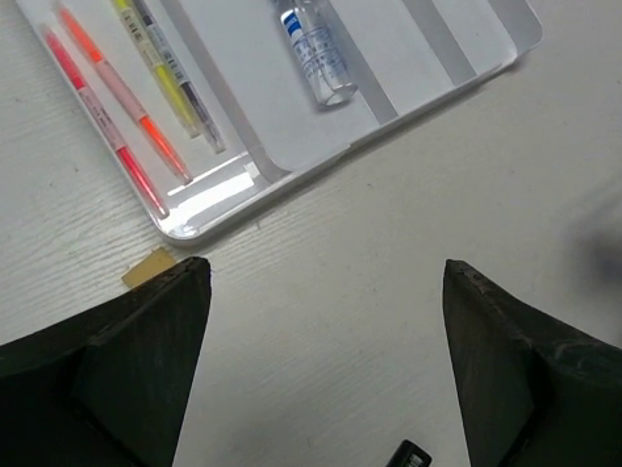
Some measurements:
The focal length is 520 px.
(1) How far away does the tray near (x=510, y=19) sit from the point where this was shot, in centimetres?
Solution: The depth is 43.3 centimetres.
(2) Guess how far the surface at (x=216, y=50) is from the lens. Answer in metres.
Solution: The camera is 0.378 metres from the surface at (x=216, y=50).
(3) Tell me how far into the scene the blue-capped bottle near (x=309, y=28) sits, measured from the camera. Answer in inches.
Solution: Somewhere near 14.6 inches.
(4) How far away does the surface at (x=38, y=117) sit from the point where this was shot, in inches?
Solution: Maybe 13.7 inches.
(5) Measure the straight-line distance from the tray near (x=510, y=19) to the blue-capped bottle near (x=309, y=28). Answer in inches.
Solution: I'd say 7.5 inches.
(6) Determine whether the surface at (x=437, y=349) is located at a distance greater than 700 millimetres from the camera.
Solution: nope
